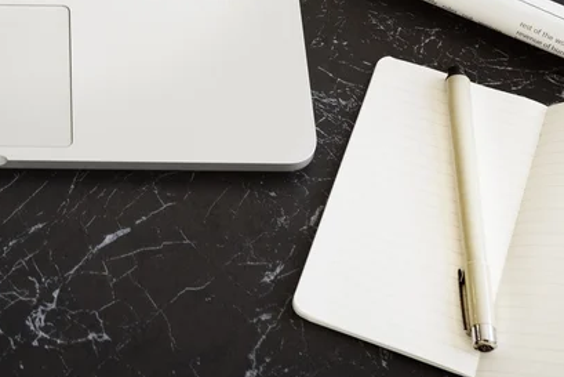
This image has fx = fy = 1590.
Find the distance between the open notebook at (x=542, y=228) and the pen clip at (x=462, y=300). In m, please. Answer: about 0.05 m
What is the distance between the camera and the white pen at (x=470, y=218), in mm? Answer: about 690 mm
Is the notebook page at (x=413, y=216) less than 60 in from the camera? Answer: yep
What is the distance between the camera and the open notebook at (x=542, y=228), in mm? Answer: about 696 mm
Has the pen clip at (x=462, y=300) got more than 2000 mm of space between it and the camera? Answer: nope
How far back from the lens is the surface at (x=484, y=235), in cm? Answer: about 69 cm
